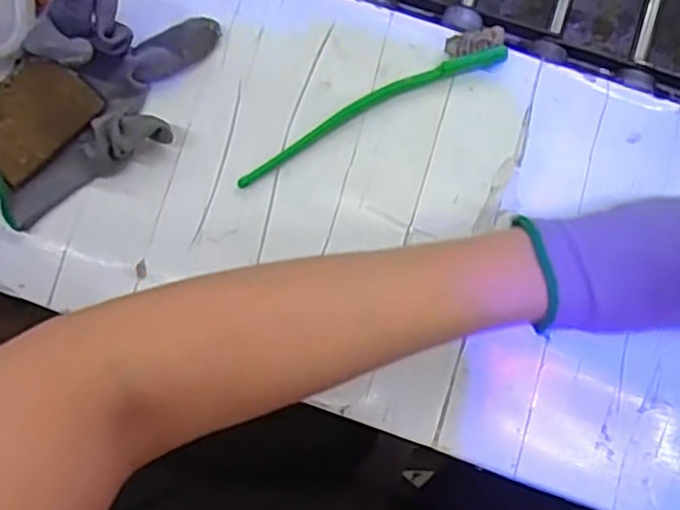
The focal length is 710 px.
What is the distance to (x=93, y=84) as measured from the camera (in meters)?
0.42

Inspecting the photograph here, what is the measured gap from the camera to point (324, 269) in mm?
297

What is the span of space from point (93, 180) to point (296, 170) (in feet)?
0.39

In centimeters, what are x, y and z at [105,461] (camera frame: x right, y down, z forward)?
(-7.5, 6.6, 23.8)

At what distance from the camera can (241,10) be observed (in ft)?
1.42

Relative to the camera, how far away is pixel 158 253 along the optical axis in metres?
0.42

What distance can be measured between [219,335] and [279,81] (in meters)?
0.20

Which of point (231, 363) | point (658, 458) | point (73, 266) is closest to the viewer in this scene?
point (231, 363)

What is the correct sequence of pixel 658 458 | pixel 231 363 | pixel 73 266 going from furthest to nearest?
1. pixel 73 266
2. pixel 658 458
3. pixel 231 363

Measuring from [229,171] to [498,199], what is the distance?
157mm

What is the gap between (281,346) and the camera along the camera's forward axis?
11.24 inches

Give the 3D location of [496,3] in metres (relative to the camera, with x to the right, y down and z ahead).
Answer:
(0.131, -0.211, 0.579)

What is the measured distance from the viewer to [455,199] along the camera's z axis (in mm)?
405

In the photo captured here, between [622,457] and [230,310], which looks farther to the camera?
[622,457]

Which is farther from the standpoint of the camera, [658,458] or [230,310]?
[658,458]

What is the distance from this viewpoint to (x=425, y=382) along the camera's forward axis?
0.40m

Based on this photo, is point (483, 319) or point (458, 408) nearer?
point (483, 319)

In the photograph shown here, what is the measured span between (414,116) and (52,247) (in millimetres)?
222

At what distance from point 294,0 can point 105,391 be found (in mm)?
274

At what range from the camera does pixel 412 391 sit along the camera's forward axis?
0.40 metres

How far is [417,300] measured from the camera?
304 millimetres

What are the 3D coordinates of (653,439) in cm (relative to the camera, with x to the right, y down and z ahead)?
(17.3, 10.1, 37.8)

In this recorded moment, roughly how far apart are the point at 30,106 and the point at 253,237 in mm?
144
